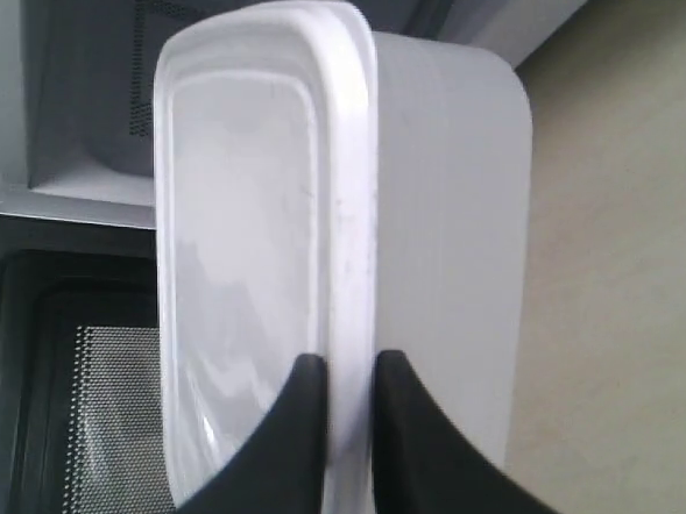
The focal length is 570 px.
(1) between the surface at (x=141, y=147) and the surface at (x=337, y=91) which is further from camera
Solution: The surface at (x=141, y=147)
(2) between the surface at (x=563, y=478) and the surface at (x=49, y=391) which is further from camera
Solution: The surface at (x=49, y=391)
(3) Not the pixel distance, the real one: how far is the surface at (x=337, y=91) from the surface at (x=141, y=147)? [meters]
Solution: Approx. 0.325 m
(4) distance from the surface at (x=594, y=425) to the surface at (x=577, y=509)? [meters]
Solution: Approx. 0.038 m
